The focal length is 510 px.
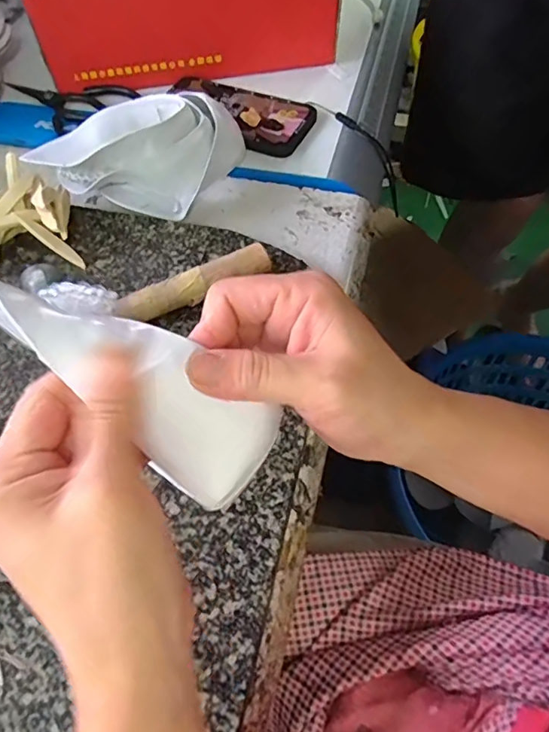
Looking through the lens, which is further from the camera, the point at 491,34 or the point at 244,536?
the point at 491,34

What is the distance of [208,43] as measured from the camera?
523mm

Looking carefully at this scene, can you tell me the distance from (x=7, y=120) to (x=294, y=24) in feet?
1.090

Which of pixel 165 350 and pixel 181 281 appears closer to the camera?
pixel 165 350

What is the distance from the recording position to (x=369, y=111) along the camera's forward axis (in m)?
0.529

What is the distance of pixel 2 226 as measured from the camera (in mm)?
404

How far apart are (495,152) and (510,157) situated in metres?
0.019

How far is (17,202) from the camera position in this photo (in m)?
0.423

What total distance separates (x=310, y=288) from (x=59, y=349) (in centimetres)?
9.8

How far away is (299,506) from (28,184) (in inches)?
14.06

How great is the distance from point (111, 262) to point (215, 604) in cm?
26.8

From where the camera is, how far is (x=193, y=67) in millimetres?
537

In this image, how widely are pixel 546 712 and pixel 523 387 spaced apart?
0.743 m

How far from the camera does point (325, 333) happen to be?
20.3 centimetres

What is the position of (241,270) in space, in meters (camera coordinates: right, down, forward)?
(-0.026, -0.074, 0.386)

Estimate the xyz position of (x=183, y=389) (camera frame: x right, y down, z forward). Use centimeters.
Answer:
(-3.6, 0.9, 19.9)

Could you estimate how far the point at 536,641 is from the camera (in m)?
0.354

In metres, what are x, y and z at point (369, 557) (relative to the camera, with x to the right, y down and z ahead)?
(0.072, 0.148, 0.422)

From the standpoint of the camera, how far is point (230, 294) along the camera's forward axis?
20.7cm

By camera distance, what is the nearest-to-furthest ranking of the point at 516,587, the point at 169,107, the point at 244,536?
the point at 244,536 < the point at 516,587 < the point at 169,107

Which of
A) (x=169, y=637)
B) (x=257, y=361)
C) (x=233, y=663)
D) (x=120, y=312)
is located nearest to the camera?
(x=169, y=637)

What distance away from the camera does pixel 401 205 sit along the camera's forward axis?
52.82 inches
